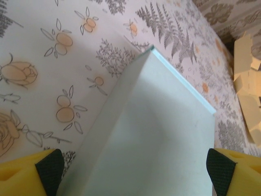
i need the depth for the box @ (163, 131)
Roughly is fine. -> 11 cm
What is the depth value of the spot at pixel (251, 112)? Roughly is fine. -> 40 cm
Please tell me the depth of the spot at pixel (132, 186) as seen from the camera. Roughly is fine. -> 8 cm
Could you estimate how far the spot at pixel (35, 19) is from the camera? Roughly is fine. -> 12 cm
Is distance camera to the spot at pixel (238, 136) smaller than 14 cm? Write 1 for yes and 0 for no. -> 0
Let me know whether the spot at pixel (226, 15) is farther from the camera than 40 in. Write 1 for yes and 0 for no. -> 0
